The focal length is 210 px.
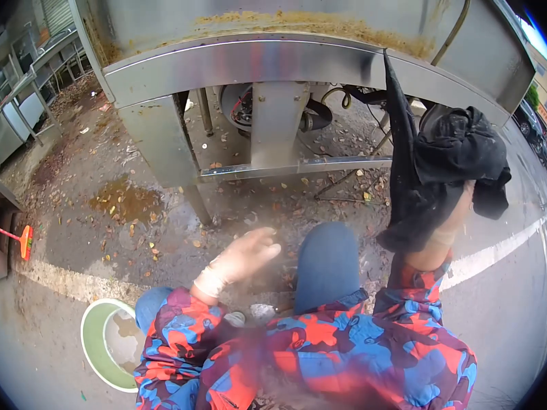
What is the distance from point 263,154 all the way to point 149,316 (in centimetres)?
45.8

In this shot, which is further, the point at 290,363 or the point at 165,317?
the point at 165,317

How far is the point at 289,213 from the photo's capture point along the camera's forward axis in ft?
3.267

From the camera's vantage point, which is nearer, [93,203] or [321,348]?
[321,348]

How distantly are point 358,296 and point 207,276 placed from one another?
0.354 m

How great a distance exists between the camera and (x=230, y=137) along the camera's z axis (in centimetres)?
119.0

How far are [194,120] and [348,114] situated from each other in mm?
1096

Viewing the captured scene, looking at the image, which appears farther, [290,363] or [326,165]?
[326,165]

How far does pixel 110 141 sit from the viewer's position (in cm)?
115.5

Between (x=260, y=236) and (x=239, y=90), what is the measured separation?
31.9cm

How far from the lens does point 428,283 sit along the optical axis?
224 mm

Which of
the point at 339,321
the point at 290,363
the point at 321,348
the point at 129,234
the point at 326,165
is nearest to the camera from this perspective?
the point at 290,363

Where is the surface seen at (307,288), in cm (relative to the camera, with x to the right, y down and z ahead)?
(8.7, 21.3, 49.8)

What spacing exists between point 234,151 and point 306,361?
3.746ft

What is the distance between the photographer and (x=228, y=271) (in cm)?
32.4

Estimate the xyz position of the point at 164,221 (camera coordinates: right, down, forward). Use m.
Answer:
(-0.531, 0.080, 0.924)

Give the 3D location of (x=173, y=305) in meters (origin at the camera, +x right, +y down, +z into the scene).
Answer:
(-0.164, 0.168, 0.287)

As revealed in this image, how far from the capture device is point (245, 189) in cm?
104.0

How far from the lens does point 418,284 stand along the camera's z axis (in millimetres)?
235

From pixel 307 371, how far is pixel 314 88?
1.520 meters

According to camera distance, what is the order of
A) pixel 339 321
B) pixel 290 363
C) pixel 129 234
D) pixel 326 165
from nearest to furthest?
pixel 290 363 → pixel 339 321 → pixel 326 165 → pixel 129 234

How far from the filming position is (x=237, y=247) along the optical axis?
1.156ft

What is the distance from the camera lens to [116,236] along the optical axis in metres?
0.857
